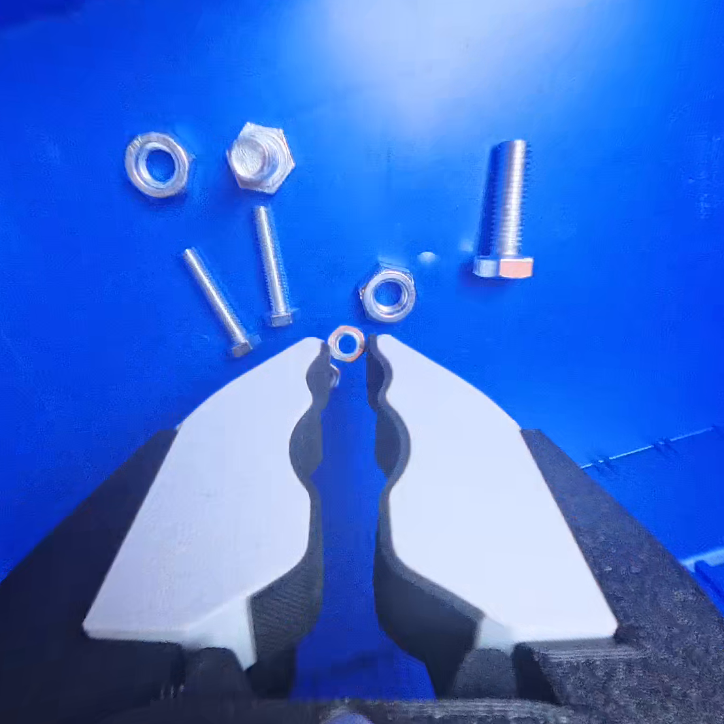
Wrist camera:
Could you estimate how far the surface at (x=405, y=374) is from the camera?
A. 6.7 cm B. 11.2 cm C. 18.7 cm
B
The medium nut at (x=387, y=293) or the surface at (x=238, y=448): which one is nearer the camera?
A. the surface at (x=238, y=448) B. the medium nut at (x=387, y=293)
A
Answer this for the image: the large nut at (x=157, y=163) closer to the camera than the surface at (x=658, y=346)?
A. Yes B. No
A
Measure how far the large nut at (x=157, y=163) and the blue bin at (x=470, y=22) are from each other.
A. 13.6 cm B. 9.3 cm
B
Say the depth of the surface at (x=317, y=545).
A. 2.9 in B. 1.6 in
A
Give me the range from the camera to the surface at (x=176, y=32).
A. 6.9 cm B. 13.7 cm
B
